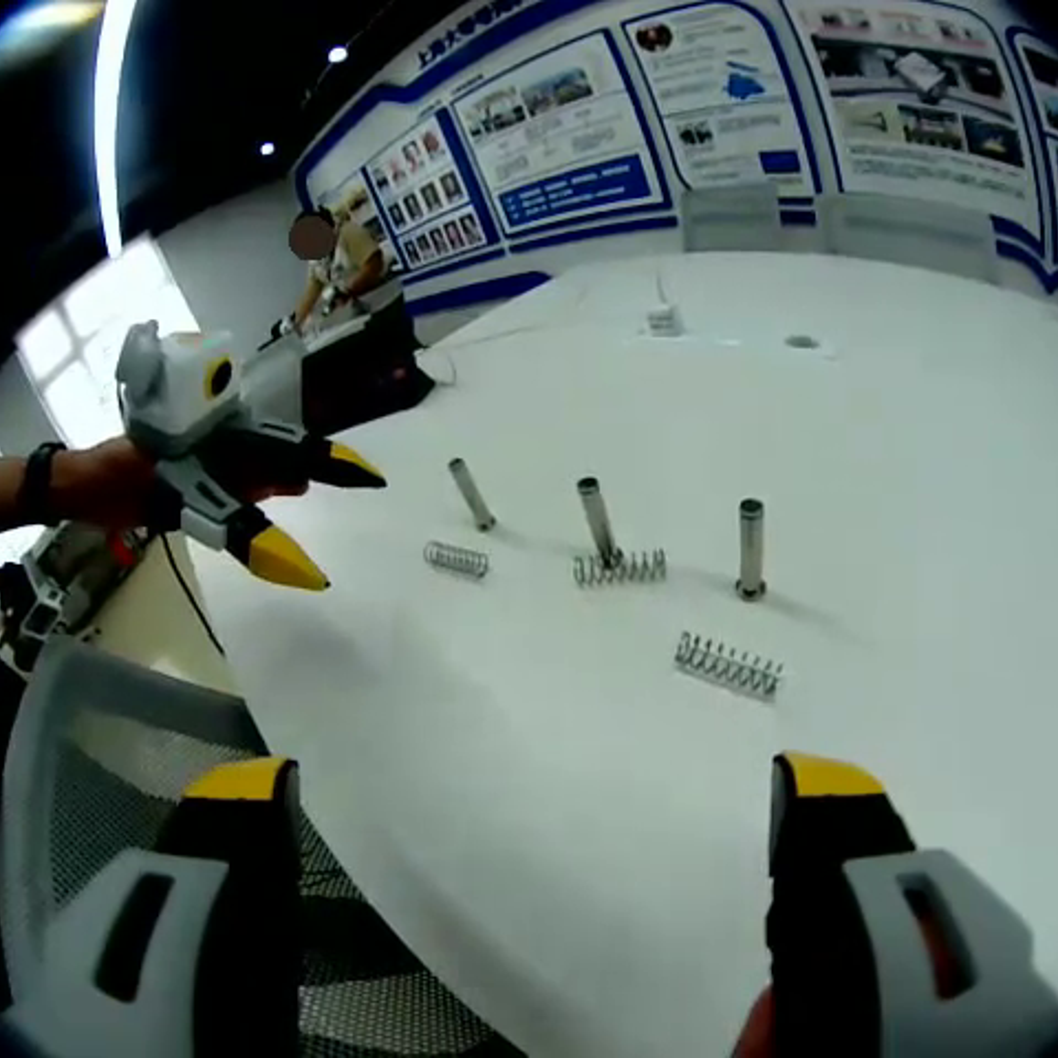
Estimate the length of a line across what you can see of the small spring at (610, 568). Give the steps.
True size: about 5.4 cm
Edges: (573, 572), (666, 564)
Size in the image = sqrt((666 - 573)^2 + (572 - 564)^2) = 93 px
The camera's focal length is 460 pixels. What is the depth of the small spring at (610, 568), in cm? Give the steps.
Distance from the camera = focal length * true size / size in the image = 460 * 5.4 / 93 = 26.7 cm
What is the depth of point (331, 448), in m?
0.296
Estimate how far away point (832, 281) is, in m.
0.568
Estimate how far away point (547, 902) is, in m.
0.146
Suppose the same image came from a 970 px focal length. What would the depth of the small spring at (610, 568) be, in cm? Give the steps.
Distance from the camera = focal length * true size / size in the image = 970 * 5.4 / 93 = 56.3 cm
